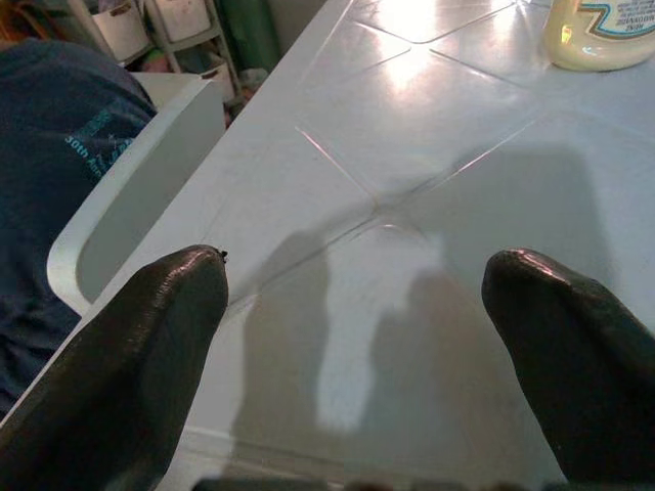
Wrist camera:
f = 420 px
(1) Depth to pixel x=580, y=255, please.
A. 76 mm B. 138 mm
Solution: B. 138 mm
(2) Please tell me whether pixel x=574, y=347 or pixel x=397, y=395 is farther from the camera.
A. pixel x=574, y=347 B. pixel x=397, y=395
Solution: B. pixel x=397, y=395
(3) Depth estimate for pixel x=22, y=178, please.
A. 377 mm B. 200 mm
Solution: A. 377 mm
